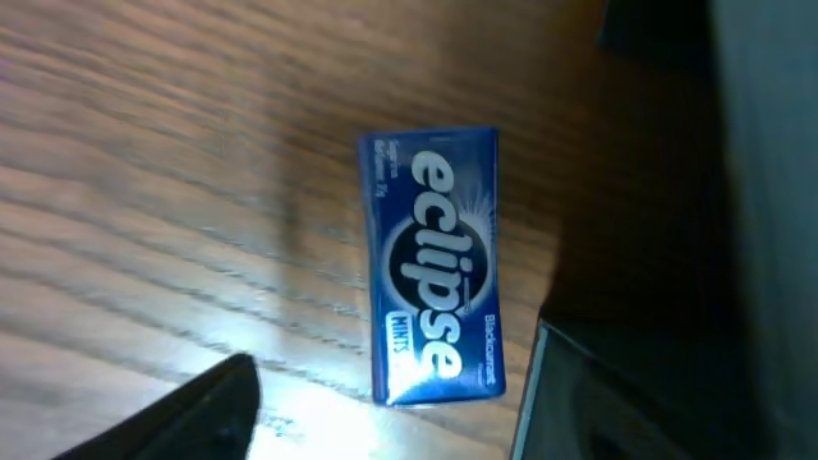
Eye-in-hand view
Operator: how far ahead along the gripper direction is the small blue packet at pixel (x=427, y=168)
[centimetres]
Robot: 3.5
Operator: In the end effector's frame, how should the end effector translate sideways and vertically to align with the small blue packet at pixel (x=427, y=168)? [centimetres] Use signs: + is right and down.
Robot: (0.5, -3.9)
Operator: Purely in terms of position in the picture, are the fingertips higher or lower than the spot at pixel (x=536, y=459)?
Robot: higher
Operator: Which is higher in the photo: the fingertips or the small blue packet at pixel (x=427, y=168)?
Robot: the small blue packet at pixel (x=427, y=168)
